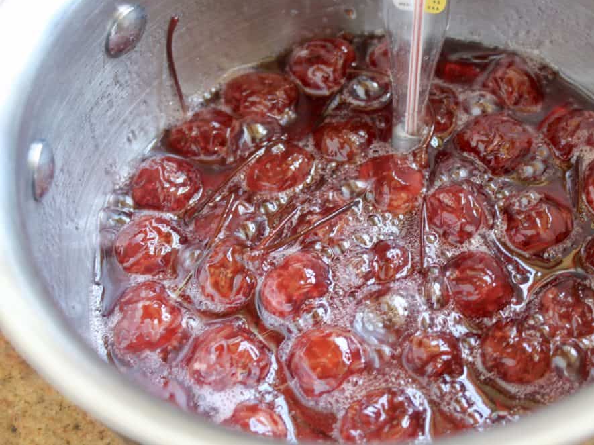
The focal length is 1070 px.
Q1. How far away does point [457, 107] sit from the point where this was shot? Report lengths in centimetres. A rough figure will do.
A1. 32 centimetres

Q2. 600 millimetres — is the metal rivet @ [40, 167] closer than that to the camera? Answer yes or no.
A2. Yes

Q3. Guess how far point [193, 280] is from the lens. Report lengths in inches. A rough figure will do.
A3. 11 inches

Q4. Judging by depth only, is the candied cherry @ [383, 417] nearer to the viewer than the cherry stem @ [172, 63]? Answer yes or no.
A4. Yes

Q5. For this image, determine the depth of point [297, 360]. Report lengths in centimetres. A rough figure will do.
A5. 26 centimetres

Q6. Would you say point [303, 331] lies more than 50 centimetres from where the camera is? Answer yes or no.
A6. No

